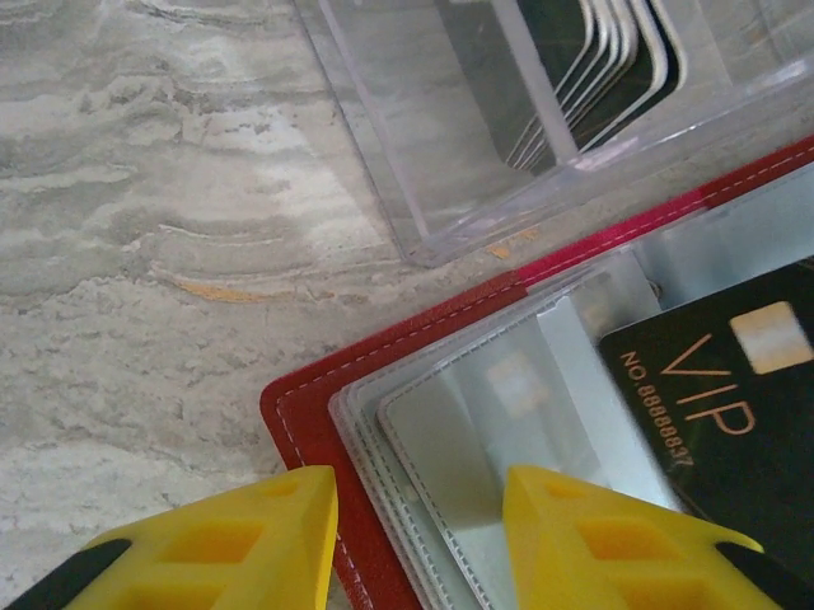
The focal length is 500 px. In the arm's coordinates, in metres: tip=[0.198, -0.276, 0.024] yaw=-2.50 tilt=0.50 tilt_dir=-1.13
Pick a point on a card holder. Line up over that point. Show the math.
Card holder: at (318, 408)
Where the gripper would land: (418, 488)
Error right in the picture ≈ -0.019 m
Error up in the picture ≈ 0.014 m
Picture right, in the arm's axes = (cos(yaw), sin(yaw)) = (cos(-2.50), sin(-2.50)) = (-0.801, -0.598)
Picture up, in the arm's axes = (-sin(yaw), cos(yaw)) = (0.598, -0.801)
Move = error right * picture right + error up * picture up = -0.019 * (-0.801, -0.598) + 0.014 * (0.598, -0.801) = (0.024, 0.000) m
Goal = tip + move = (0.198, -0.276) + (0.024, 0.000) = (0.222, -0.276) m
Length of the move = sqrt(0.024^2 + 0.000^2) = 0.024 m
Lined up before moving (within 0.02 m)? 0.024 >= 0.02, so no
